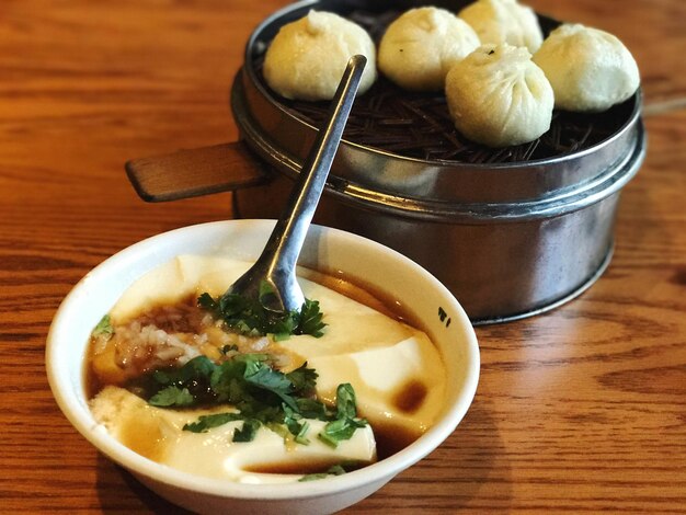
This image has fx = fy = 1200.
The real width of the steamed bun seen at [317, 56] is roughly 4 cm.
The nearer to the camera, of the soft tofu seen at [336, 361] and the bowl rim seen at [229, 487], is the bowl rim.
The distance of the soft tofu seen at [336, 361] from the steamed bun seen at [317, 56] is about 13 cm.
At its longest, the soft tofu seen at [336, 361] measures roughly 11 cm.
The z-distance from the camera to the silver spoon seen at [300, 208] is 40 cm.
